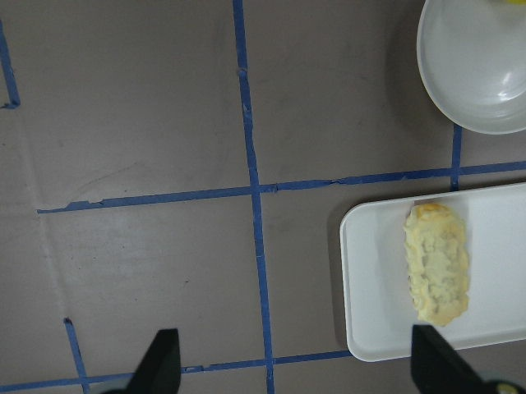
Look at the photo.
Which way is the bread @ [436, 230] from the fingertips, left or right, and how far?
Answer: Close to 17.8 centimetres right.
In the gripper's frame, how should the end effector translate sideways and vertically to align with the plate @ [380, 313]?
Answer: Move the gripper 13.8 centimetres right and 12.5 centimetres down.
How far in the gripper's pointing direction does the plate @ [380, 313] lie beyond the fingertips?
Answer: 32.5 centimetres.
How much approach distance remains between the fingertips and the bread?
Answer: Approximately 26.5 centimetres.
